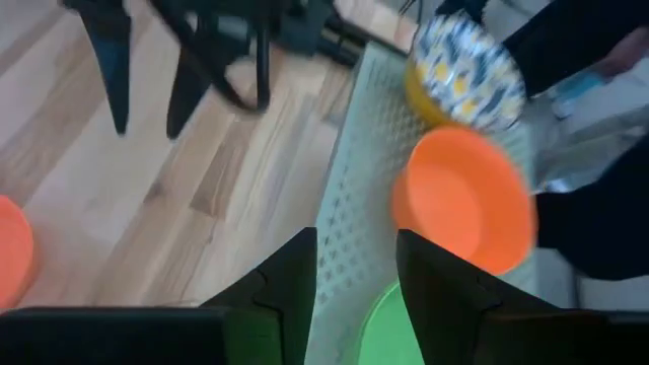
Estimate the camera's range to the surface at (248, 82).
43.5 cm
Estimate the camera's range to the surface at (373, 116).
30.7 cm
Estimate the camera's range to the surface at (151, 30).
41.1 cm
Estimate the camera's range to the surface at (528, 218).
26.1 cm
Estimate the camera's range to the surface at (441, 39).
31.3 cm
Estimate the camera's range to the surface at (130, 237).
32.3 cm
